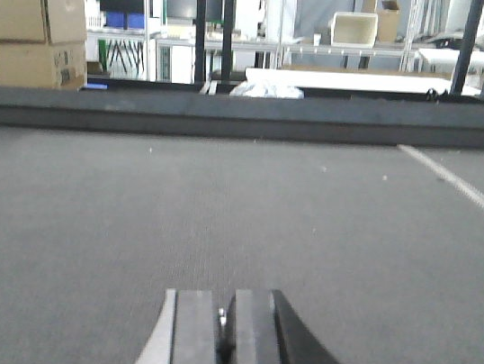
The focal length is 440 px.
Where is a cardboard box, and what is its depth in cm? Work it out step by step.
Pixel: (24, 65)
Endpoints: (11, 43), (11, 86)
Span in the image = 86 - 43 = 43 px
Physical span ≈ 8.4 cm
Distance = focal length × physical span / span in the image = 440 × 8.4 / 43 = 86.0 cm
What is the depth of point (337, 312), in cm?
38.8
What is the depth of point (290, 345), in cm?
9.2
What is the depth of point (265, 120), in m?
0.890
